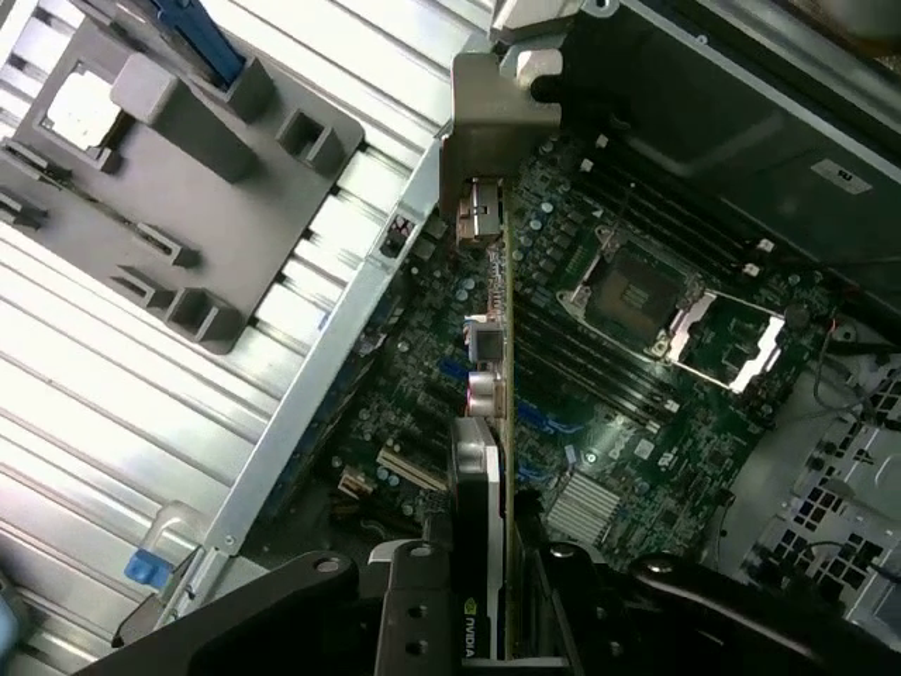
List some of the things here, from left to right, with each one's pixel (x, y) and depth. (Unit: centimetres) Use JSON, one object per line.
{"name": "blue plastic connector", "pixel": [147, 568], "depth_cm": 27.3}
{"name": "gray plastic holder", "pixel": [196, 196], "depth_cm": 42.0}
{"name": "silver heatsink", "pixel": [583, 510], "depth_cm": 42.3}
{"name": "green computer motherboard", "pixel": [656, 345], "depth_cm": 41.6}

